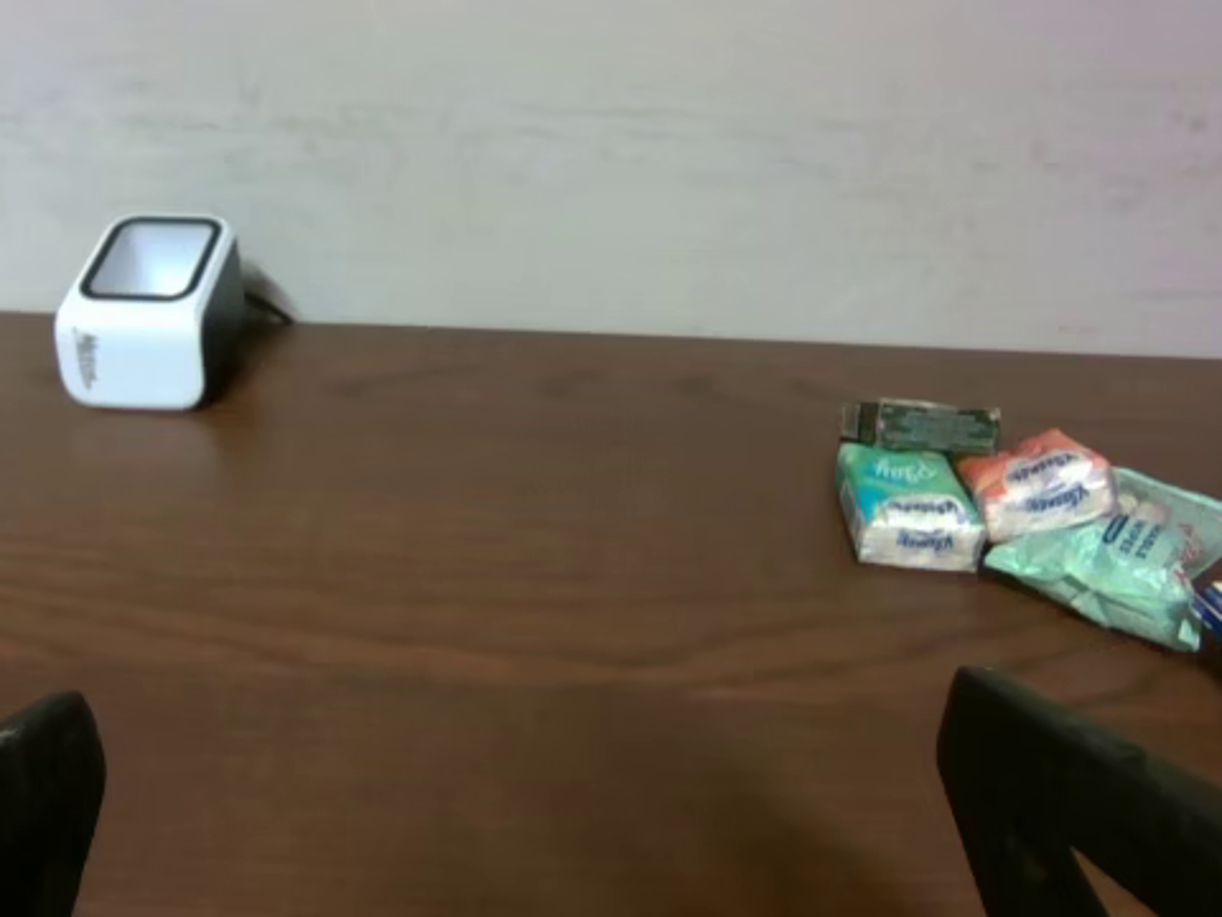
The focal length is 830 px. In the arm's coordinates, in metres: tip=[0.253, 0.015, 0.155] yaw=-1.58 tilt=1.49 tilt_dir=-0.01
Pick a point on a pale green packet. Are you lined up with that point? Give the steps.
Pale green packet: at (1116, 564)
Spot straight below the gripper: below the image
Gap right in the image: about 0.261 m
Gap up in the image: about 0.216 m
Image right, in the arm's axes = (cos(yaw), sin(yaw)) = (cos(-1.58), sin(-1.58)) = (-0.009, -1.000)
Image up, in the arm's axes = (-sin(yaw), cos(yaw)) = (1.000, -0.009)
Move = gap right * image right + gap up * image up = 0.261 * (-0.009, -1.000) + 0.216 * (1.000, -0.009) = (0.214, -0.263) m
New position = tip + move = (0.253, 0.015) + (0.214, -0.263) = (0.467, -0.248) m
Distance to move = sqrt(0.214^2 + (-0.263)^2) = 0.339 m
Lined up (within 0.02 m)? 0.339 >= 0.02, so no
